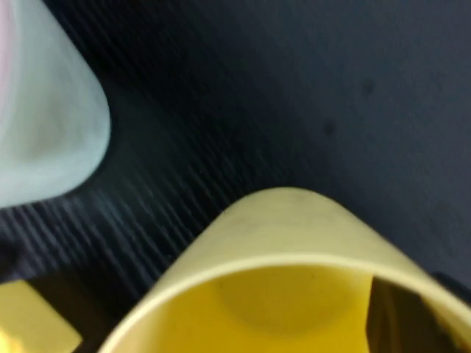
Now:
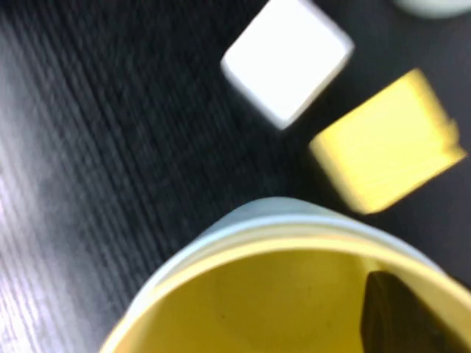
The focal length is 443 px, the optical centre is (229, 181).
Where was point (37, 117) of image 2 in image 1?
out of view
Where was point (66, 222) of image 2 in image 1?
out of view
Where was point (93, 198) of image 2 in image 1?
out of view
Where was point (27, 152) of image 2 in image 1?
out of view
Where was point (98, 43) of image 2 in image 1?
out of view
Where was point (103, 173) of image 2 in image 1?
out of view
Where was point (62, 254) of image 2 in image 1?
out of view
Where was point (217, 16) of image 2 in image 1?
out of view
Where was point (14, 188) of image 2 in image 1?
out of view
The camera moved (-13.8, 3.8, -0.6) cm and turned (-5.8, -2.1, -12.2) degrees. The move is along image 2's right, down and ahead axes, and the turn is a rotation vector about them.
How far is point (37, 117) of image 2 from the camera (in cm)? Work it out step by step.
Match in image 1: out of view, so can't triangulate
Estimated depth ≈ 22.1 cm
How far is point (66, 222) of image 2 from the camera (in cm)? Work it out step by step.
Match in image 1: out of view, so can't triangulate
Estimated depth ≈ 22.1 cm
